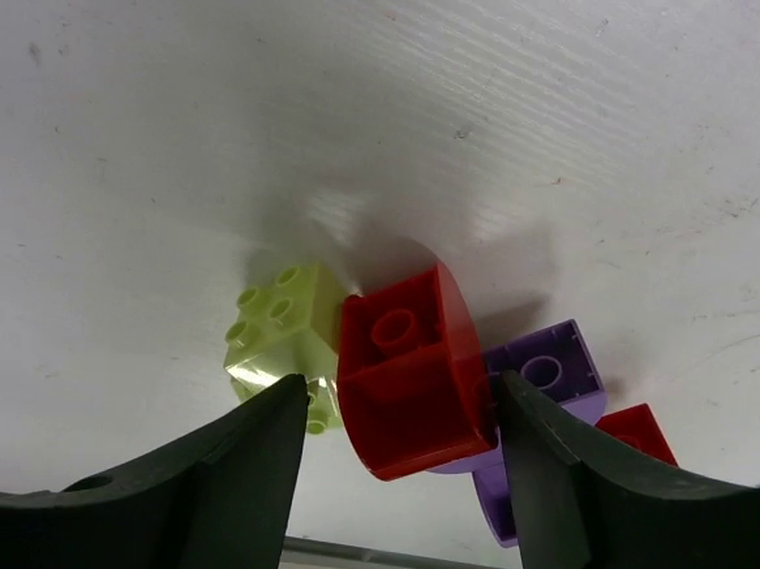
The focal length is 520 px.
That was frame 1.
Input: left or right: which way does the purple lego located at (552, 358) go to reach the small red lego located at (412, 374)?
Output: left
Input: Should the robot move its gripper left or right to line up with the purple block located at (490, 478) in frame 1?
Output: right
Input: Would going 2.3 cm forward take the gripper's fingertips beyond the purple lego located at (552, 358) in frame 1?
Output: yes
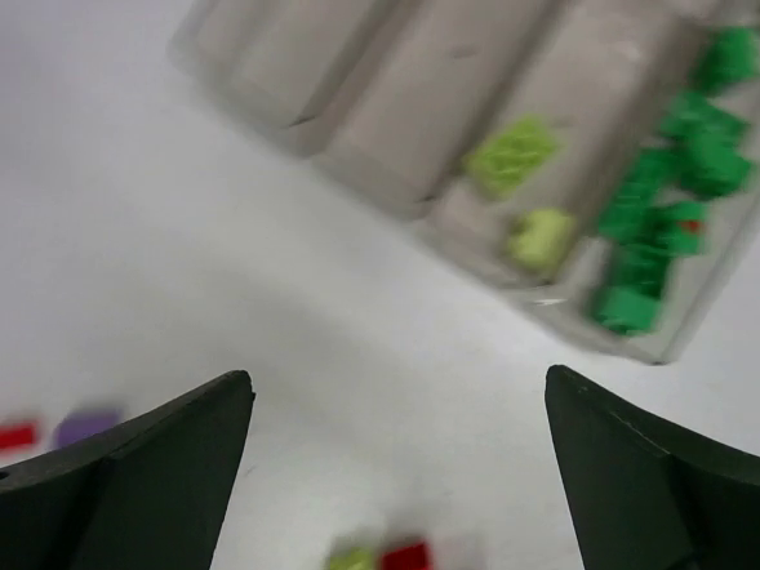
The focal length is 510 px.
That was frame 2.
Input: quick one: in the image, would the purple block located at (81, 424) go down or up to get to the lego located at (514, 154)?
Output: up
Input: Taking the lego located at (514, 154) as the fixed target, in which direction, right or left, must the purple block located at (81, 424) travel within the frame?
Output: right
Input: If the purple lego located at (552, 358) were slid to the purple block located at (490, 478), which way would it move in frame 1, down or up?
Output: down
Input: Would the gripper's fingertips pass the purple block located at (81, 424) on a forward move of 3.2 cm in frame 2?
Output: no
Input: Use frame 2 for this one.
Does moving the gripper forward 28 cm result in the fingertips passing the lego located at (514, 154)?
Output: yes
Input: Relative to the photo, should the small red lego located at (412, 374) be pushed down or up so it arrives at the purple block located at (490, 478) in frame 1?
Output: down
